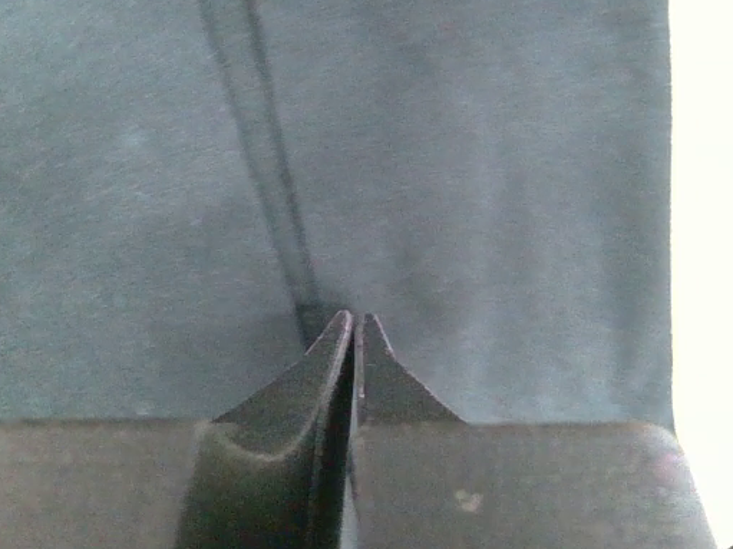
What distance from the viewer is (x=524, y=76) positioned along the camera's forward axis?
0.158m

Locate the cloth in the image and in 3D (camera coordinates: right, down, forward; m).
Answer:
(489, 119), at (0.035, -0.044, 0.158)

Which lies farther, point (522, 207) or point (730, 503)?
point (730, 503)

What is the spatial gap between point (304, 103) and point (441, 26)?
4.2cm

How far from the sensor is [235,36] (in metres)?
0.131

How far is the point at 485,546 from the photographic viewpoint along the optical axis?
30 mm

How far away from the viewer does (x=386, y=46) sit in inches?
5.64

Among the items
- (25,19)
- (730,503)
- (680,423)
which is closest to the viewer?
(25,19)

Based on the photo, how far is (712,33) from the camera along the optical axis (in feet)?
0.574

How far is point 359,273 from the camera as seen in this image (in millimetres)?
161

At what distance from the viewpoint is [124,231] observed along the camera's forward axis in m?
0.137

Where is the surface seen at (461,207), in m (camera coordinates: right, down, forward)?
(0.028, -0.020, 0.164)

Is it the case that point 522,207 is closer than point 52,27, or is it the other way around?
point 52,27

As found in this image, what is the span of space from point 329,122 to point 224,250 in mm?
43

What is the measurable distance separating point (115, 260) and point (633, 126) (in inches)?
6.21

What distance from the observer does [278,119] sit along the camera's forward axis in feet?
0.461

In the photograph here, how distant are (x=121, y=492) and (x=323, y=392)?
0.061 metres

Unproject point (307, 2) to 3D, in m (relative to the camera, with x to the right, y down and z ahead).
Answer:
(-0.014, -0.066, 0.134)
